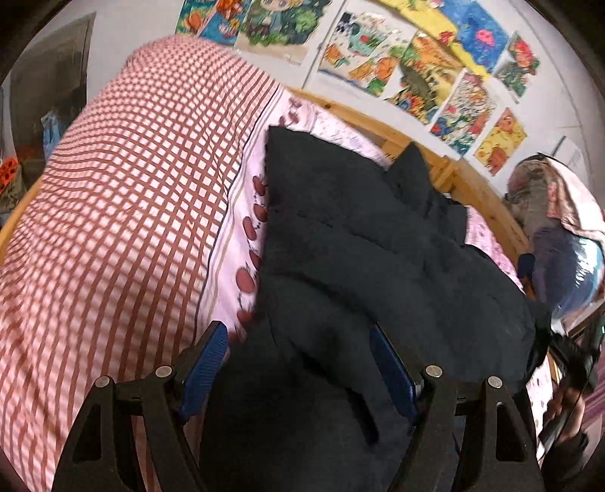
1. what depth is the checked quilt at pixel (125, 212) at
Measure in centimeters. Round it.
12
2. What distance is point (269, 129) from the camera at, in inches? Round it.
9
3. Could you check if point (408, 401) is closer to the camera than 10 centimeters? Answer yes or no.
Yes.
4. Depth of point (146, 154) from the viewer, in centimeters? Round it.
14
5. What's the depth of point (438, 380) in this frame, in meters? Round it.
0.06
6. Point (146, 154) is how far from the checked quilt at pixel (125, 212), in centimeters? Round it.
5
